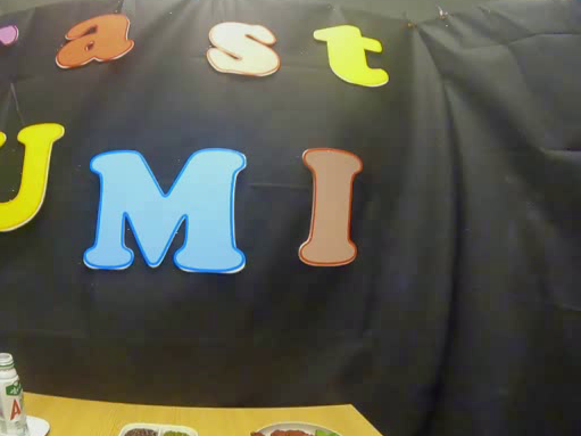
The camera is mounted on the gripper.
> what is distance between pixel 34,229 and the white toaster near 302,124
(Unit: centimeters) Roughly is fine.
There isn't a white toaster in this view.
